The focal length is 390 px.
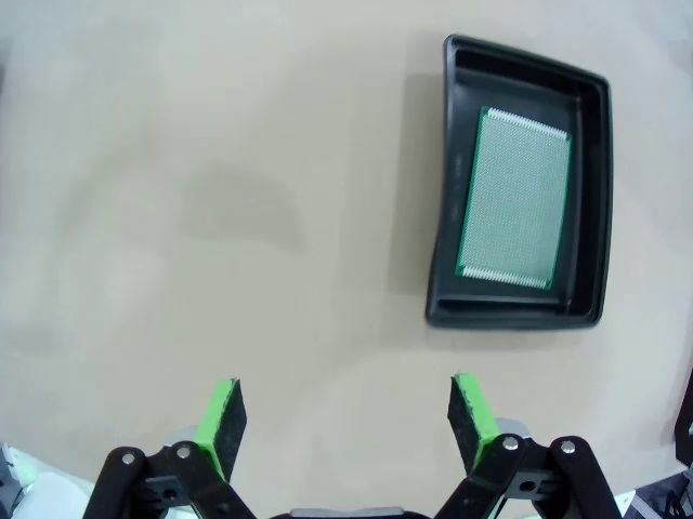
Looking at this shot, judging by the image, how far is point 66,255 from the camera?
0.251m

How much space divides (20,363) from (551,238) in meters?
0.468

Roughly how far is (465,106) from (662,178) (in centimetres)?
20.5

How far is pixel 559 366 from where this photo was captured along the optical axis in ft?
0.914

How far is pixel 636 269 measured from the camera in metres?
0.272

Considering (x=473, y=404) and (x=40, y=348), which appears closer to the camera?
(x=473, y=404)

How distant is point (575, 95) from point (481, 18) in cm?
9.4

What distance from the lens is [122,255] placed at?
0.253 meters

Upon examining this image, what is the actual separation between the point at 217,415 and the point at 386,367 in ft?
0.563

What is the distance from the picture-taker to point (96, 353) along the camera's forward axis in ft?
0.856

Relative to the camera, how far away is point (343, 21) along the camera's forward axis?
9.44 inches

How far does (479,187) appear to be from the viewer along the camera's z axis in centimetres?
25.9

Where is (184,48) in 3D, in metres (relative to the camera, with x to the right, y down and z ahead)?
(-0.118, -0.158, 0.237)

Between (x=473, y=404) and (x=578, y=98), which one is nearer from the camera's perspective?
(x=473, y=404)

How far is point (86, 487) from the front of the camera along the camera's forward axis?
0.420 m

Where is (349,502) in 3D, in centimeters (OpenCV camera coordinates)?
(0.2, 19.9, 28.5)

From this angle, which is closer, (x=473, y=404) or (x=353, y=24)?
(x=473, y=404)
